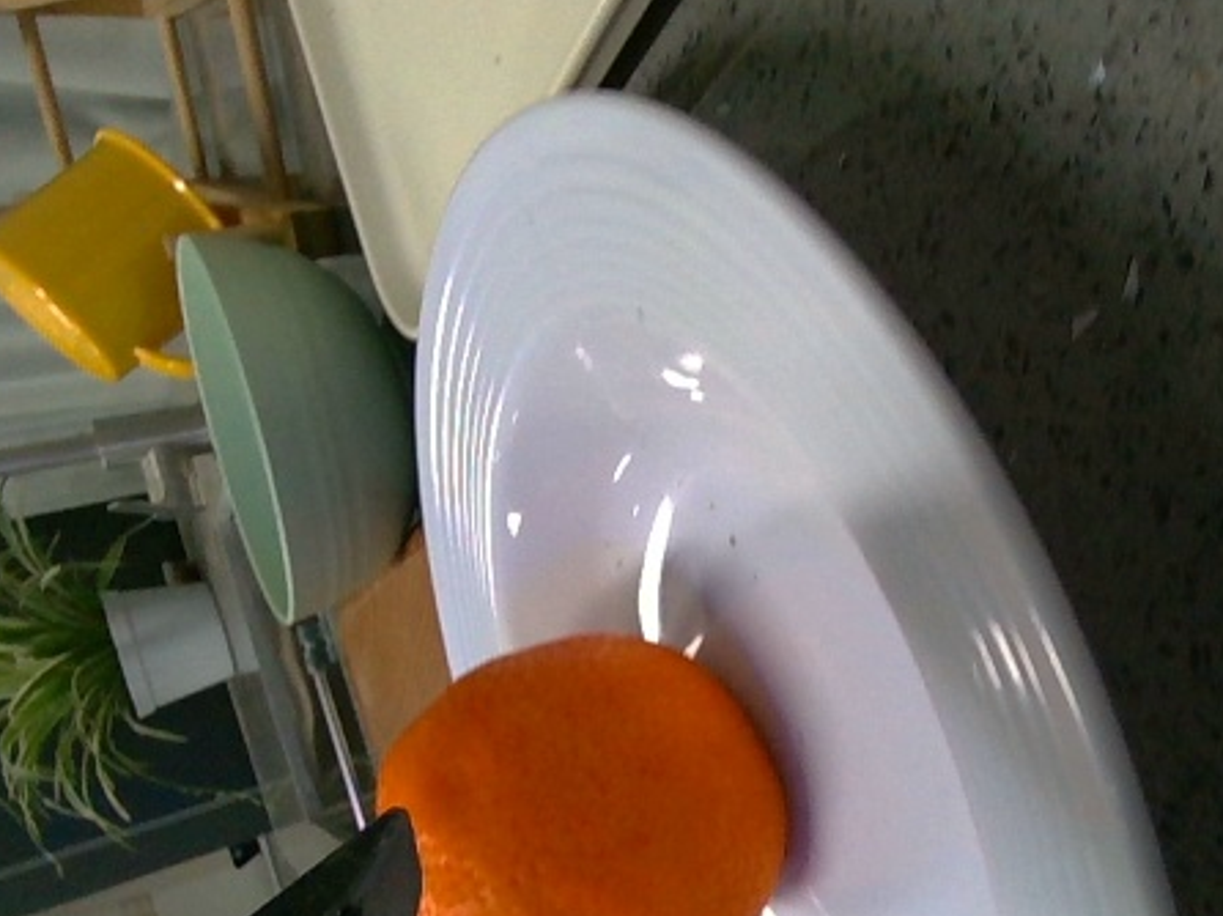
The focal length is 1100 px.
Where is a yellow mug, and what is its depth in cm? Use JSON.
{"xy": [80, 256], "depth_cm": 40.8}
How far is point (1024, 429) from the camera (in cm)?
13.3
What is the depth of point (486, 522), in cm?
23.6
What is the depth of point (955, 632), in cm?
10.3
